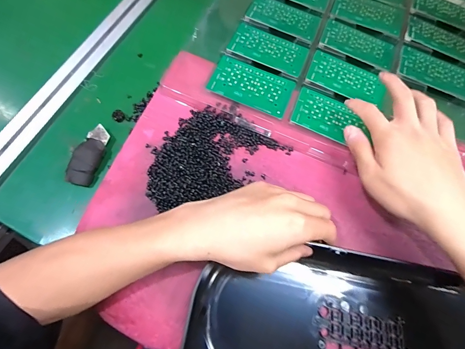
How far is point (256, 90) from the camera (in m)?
0.39
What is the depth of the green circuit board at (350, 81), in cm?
41.1
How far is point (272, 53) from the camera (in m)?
0.42
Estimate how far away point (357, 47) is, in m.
0.43
